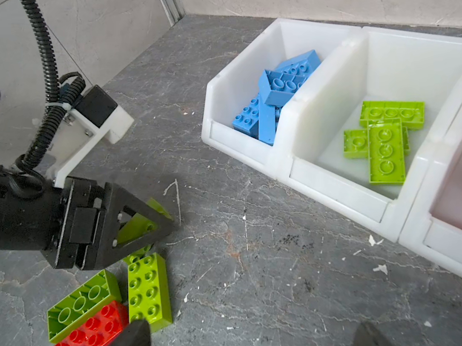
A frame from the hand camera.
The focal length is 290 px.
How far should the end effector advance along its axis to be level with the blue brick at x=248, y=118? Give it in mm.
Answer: ~291 mm
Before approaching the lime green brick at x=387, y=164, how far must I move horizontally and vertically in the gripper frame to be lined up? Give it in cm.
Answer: Right by 13.5 cm and down by 3.3 cm
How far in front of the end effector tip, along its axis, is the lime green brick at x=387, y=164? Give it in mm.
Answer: ~188 mm
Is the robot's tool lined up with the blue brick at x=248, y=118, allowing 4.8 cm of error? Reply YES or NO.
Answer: YES
